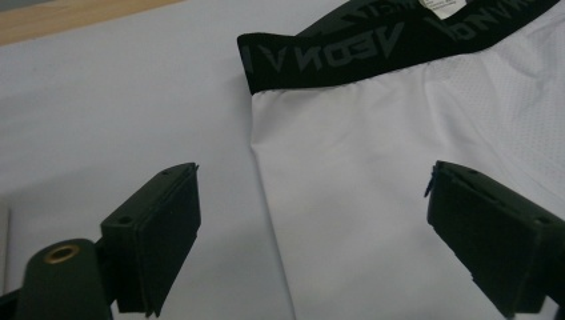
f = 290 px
[request] Tell which is farther away: pixel (544, 243) or pixel (549, 176).
[reply] pixel (549, 176)
[request] Determine whether the shorts @ (347, 200) is located at a distance greater than 6cm from the camera. (Y/N)
[reply] Y
[request] Give me the depth of pixel (101, 74). Report lengths in centimetres. Digits only.
[reply] 19.0
[request] Which has the lower depth value, pixel (225, 127) or pixel (331, 259)?
[reply] pixel (331, 259)
[request] Taking depth into account, what's the distance between pixel (101, 74) and the shorts @ (347, 200)? Report lengths in centimetres. Digits only.
[reply] 17.6
